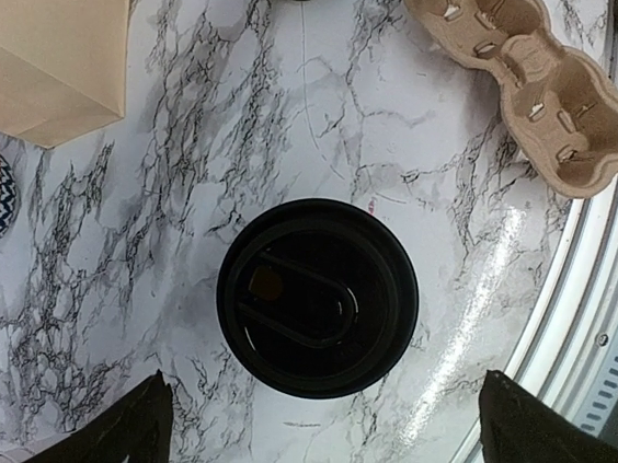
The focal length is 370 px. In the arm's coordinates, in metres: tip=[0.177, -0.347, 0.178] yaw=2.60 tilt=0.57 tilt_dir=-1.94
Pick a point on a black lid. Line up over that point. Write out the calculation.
Black lid: at (318, 299)
Where the gripper would land: (338, 356)
Gap right in the picture ~ -0.007 m
Gap up in the picture ~ 0.024 m
Picture right, in the arm's axes = (cos(yaw), sin(yaw)) = (cos(2.60), sin(2.60)) = (-0.857, 0.516)
Picture up, in the arm's axes = (-sin(yaw), cos(yaw)) = (-0.516, -0.857)
Move = gap right * picture right + gap up * picture up = -0.007 * (-0.857, 0.516) + 0.024 * (-0.516, -0.857) = (-0.006, -0.024) m
Target = tip + move = (0.177, -0.347) + (-0.006, -0.024) = (0.171, -0.371) m
Length of the move = sqrt((-0.006)**2 + (-0.024)**2) = 0.025 m
Lined up already (within 0.02 m)? 0.025 >= 0.02, so no
